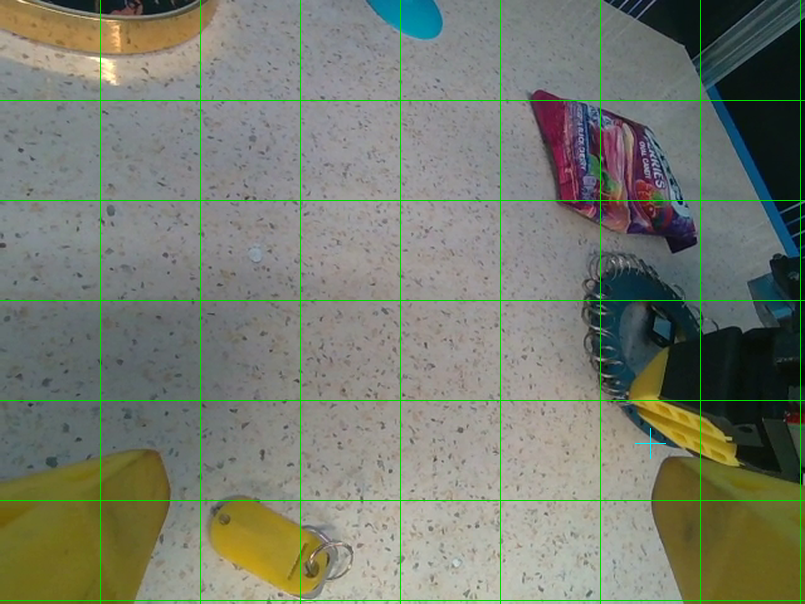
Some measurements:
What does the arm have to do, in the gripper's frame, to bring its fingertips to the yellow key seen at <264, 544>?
0.055 m left; 0.095 m down; 0.056 m forward
